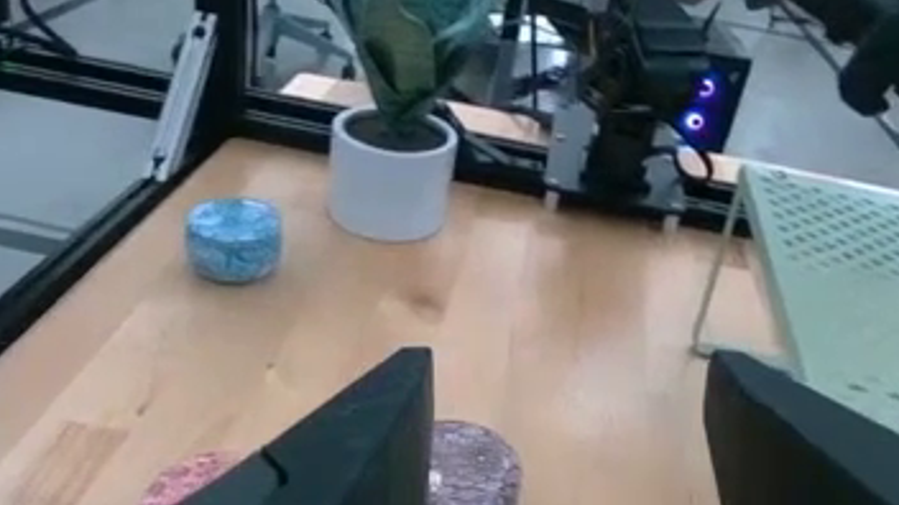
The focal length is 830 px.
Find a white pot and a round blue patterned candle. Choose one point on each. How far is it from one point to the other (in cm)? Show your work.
White pot: at (389, 184), depth: about 60.9 cm
Round blue patterned candle: at (236, 241), depth: about 53.3 cm
Difference across the image: about 9.8 cm
Depth difference = 60.9 - 53.3 = 7.6 cm
Straight-line distance = sqrt(difference across the image^2 + depth difference^2) = sqrt(9.8^2 + 7.6^2) = 12.4 cm
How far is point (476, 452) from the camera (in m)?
0.402
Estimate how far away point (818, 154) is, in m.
3.339
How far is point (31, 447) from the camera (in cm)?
40.9
